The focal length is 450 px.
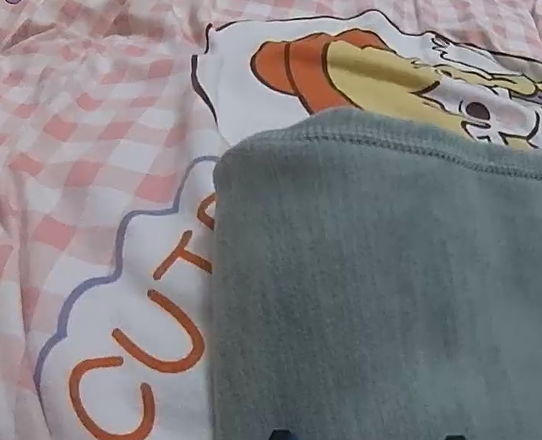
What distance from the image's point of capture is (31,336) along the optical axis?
0.13 m

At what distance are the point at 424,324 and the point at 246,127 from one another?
135 mm

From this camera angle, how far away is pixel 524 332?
0.12m

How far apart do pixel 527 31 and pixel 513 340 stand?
0.40 meters

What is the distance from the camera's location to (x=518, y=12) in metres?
0.42

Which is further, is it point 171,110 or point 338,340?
point 171,110

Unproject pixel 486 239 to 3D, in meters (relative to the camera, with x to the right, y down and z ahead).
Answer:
(0.067, 0.004, 0.129)

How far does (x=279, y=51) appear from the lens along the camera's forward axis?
0.28 m

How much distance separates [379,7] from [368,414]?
372 millimetres

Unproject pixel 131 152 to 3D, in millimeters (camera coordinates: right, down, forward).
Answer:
(-65, -33, 201)

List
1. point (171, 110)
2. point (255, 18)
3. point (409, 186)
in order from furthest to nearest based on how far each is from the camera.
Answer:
1. point (255, 18)
2. point (171, 110)
3. point (409, 186)

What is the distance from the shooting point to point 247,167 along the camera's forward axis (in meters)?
0.13

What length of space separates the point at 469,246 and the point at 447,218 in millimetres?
11

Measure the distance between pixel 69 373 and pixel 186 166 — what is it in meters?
0.09

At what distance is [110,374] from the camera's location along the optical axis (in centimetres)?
12.5

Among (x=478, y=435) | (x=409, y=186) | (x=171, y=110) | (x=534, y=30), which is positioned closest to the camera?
(x=478, y=435)

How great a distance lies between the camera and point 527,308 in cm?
12.4

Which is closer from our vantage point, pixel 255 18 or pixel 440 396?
pixel 440 396

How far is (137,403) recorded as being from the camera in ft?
0.39

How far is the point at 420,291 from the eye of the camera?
0.12 meters

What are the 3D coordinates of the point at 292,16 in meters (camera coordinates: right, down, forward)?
(0.010, -0.175, 0.355)

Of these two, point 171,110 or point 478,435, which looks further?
point 171,110

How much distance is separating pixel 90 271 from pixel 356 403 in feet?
0.34
